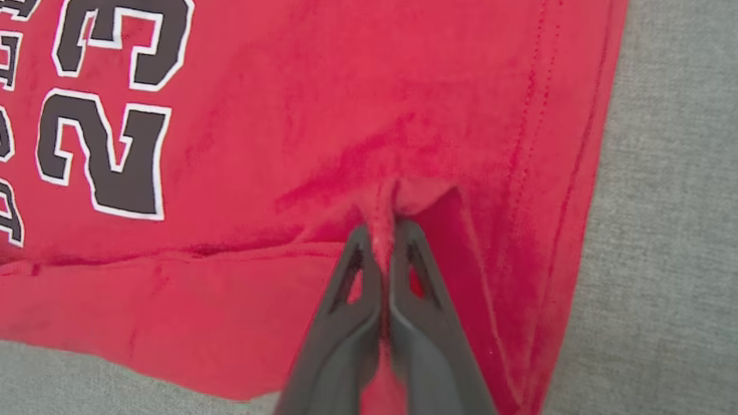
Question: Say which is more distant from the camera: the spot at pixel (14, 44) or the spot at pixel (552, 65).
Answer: the spot at pixel (14, 44)

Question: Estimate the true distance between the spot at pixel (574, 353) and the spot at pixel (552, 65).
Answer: 79 millimetres

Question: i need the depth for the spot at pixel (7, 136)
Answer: 207 millimetres

